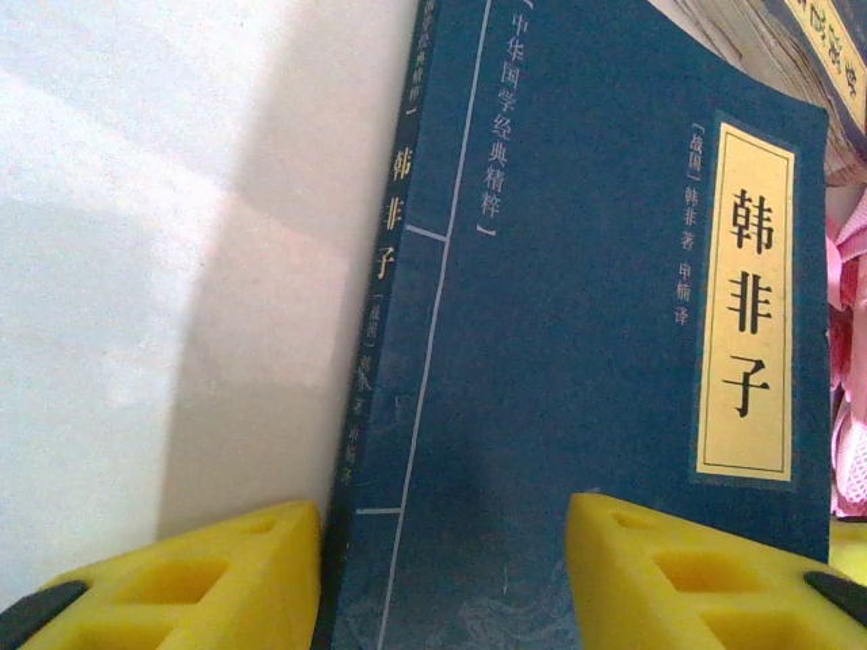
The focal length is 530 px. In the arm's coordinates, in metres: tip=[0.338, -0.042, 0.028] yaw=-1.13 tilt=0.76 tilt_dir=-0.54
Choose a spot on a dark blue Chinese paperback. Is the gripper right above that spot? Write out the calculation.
Dark blue Chinese paperback: at (583, 381)
Spot straight below the gripper: (443, 522)
Offset right in the image ≈ 0.033 m
Offset up in the image ≈ 0.022 m
Image right, in the arm's axes = (cos(yaw), sin(yaw)) = (cos(-1.13), sin(-1.13)) = (0.427, -0.904)
Image up, in the arm's axes = (-sin(yaw), cos(yaw)) = (0.904, 0.427)
Move = offset right · image right + offset up · image up = 0.033 · (0.427, -0.904) + 0.022 · (0.904, 0.427) = (0.034, -0.020) m
Goal = tip + move = (0.338, -0.042) + (0.034, -0.020) = (0.372, -0.062) m
Distance to move = √(0.034² + (-0.020)²) = 0.039 m
Lined up (within 0.02 m)? 0.039 ≥ 0.02, so no
